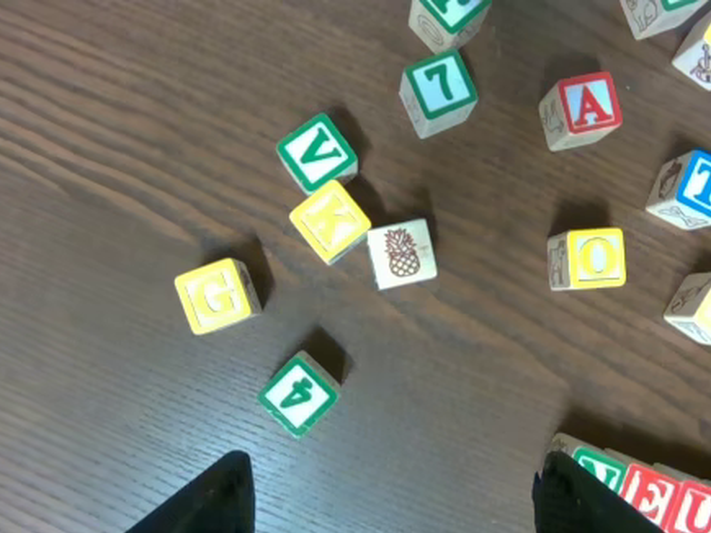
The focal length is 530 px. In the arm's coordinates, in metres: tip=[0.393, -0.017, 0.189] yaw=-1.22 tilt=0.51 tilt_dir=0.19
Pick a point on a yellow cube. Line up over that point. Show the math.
Yellow cube: pixel (330, 221)
Going straight down, the gripper lands at: (357, 372)
Error right in the picture ~ -0.015 m
Error up in the picture ~ 0.078 m
Picture right, in the arm's axes = (cos(yaw), sin(yaw)) = (cos(-1.22), sin(-1.22)) = (0.344, -0.939)
Picture up, in the arm's axes = (-sin(yaw), cos(yaw)) = (0.939, 0.344)
Move = error right * picture right + error up * picture up = -0.015 * (0.344, -0.939) + 0.078 * (0.939, 0.344) = (0.068, 0.041) m
New position = tip + move = (0.393, -0.017) + (0.068, 0.041) = (0.461, 0.024) m
Distance to move = sqrt(0.068**2 + 0.041**2) = 0.079 m
Lined up before moving (within 0.02 m)? 0.079 >= 0.02, so no
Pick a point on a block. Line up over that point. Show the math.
Block: pixel (214, 286)
Going straight down, the gripper lands at: (357, 372)
Error right in the picture ~ -0.071 m
Error up in the picture ~ 0.045 m
Picture right, in the arm's axes = (cos(yaw), sin(yaw)) = (cos(-1.22), sin(-1.22)) = (0.344, -0.939)
Picture up, in the arm's axes = (-sin(yaw), cos(yaw)) = (0.939, 0.344)
Move = error right * picture right + error up * picture up = -0.071 * (0.344, -0.939) + 0.045 * (0.939, 0.344) = (0.018, 0.082) m
New position = tip + move = (0.393, -0.017) + (0.018, 0.082) = (0.411, 0.065) m
Distance to move = sqrt(0.018**2 + 0.082**2) = 0.084 m
Lined up before moving (within 0.02 m)? 0.084 >= 0.02, so no
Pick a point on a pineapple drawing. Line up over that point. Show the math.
Pineapple drawing: pixel (399, 242)
Going straight down, the gripper lands at: (357, 372)
Error right in the picture ~ 0.019 m
Error up in the picture ~ 0.067 m
Picture right, in the arm's axes = (cos(yaw), sin(yaw)) = (cos(-1.22), sin(-1.22)) = (0.344, -0.939)
Picture up, in the arm's axes = (-sin(yaw), cos(yaw)) = (0.939, 0.344)
Move = error right * picture right + error up * picture up = 0.019 * (0.344, -0.939) + 0.067 * (0.939, 0.344) = (0.069, 0.005) m
New position = tip + move = (0.393, -0.017) + (0.069, 0.005) = (0.462, -0.012) m
Distance to move = sqrt(0.069**2 + 0.005**2) = 0.069 m
Lined up before moving (within 0.02 m)? 0.069 >= 0.02, so no
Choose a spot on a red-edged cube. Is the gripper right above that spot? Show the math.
Red-edged cube: pixel (581, 115)
Going straight down, the gripper lands at: (357, 372)
Error right in the picture ~ 0.112 m
Error up in the picture ~ 0.135 m
Picture right, in the arm's axes = (cos(yaw), sin(yaw)) = (cos(-1.22), sin(-1.22)) = (0.344, -0.939)
Picture up, in the arm's axes = (-sin(yaw), cos(yaw)) = (0.939, 0.344)
Move = error right * picture right + error up * picture up = 0.112 * (0.344, -0.939) + 0.135 * (0.939, 0.344) = (0.165, -0.059) m
New position = tip + move = (0.393, -0.017) + (0.165, -0.059) = (0.558, -0.076) m
Distance to move = sqrt(0.165**2 + (-0.059)**2) = 0.175 m
Lined up (within 0.02 m)? 0.175 >= 0.02, so no
